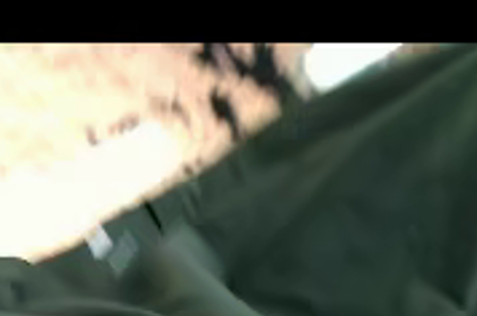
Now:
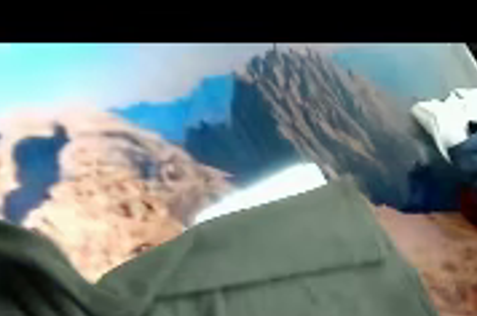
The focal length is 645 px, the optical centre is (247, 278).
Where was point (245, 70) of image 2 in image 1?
out of view
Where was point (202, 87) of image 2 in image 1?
out of view
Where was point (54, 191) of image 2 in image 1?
out of view
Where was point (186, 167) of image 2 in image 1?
out of view
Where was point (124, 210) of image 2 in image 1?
out of view
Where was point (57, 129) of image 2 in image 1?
out of view
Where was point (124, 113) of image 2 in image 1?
out of view
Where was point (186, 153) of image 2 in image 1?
out of view
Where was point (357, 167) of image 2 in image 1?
out of view
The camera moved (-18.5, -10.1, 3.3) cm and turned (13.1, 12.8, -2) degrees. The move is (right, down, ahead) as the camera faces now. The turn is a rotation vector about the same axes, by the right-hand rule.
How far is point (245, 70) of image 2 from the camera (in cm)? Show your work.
Same point in image 1: out of view, so can't triangulate
Estimated depth ≈ 58.4 cm
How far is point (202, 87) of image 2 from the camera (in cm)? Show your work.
Same point in image 1: out of view, so can't triangulate
Estimated depth ≈ 53.7 cm
